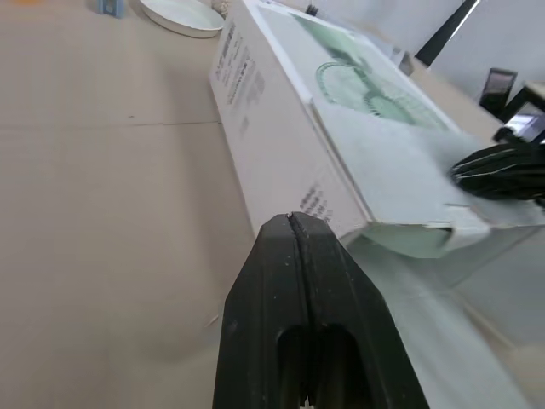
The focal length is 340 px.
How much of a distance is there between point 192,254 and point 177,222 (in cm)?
2.4

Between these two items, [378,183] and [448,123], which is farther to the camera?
[448,123]

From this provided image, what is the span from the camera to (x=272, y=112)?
0.682 ft

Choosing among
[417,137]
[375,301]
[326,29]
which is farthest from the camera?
[326,29]

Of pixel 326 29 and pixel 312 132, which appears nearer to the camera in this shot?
pixel 312 132

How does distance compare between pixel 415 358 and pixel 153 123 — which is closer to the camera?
pixel 415 358

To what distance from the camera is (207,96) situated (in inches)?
12.34

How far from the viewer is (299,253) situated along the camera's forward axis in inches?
2.79

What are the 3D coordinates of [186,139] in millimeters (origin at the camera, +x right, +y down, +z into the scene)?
(-66, -50, 260)

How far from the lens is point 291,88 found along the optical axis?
18.8 cm

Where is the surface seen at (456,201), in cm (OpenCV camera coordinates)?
(9.8, -0.1, 17.7)

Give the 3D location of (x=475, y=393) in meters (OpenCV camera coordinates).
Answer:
(0.120, 0.111, 0.194)

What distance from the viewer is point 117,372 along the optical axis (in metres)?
0.138

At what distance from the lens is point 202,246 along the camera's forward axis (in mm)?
196

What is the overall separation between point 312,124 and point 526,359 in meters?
0.223

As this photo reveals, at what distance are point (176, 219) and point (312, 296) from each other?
0.157 m

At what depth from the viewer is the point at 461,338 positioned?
220mm

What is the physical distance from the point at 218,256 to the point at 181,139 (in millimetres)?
108

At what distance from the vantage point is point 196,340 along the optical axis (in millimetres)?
159

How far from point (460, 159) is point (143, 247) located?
0.201 meters

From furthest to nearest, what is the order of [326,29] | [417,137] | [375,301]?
[326,29] > [417,137] > [375,301]

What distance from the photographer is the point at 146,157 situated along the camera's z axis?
0.759ft

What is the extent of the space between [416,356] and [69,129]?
264 mm
